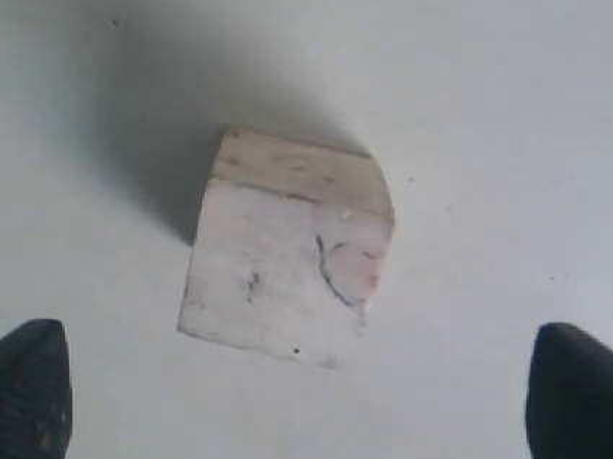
> Give the straight-line distance between the small cube at pixel (294, 225) and the tool tip. No need to be exact. Reply in plain English.
Straight-line range from the fingertips to the small cube at pixel (294, 225): 36 mm.
